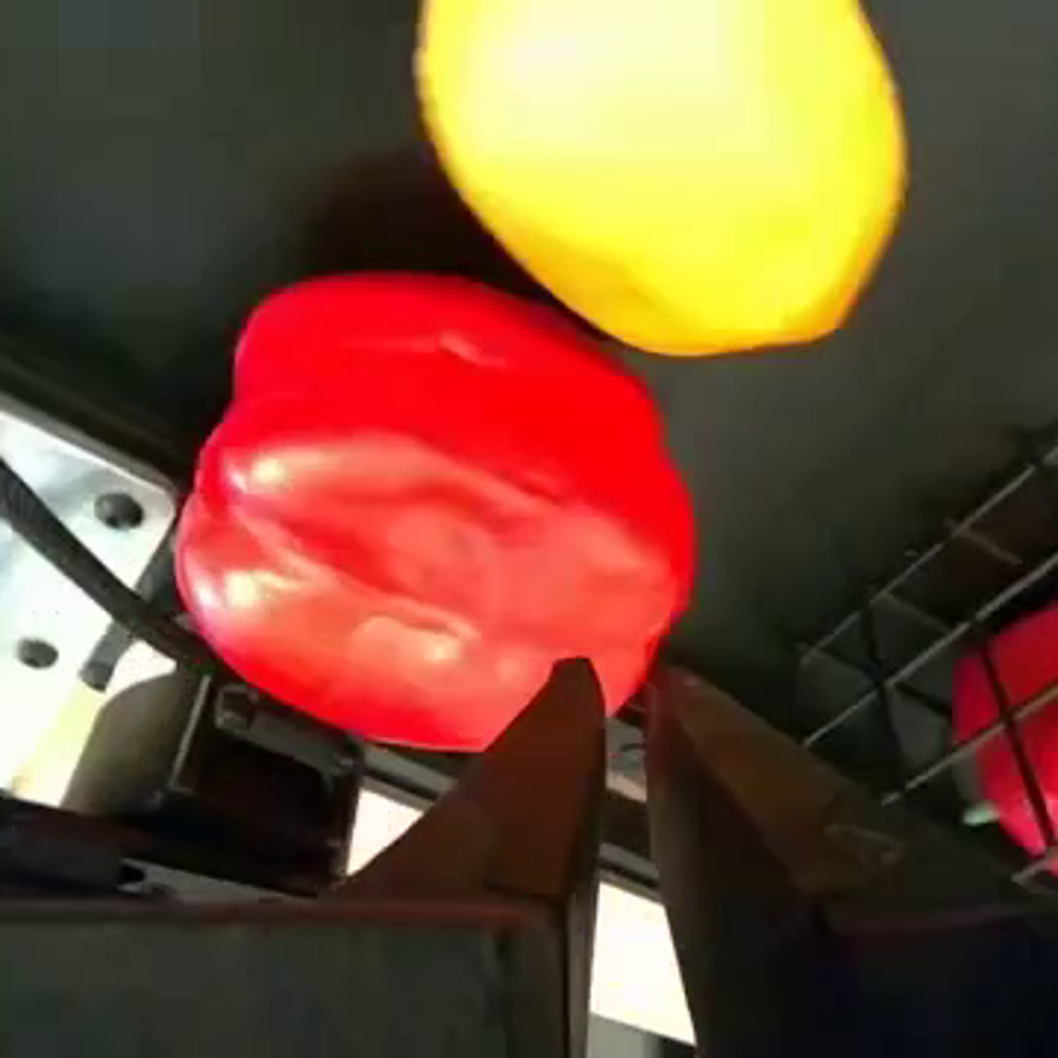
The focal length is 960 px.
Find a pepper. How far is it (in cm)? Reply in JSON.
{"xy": [427, 545], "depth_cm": 15.0}
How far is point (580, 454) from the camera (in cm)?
15.5
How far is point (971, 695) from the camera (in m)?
0.237
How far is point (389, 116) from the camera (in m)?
0.166
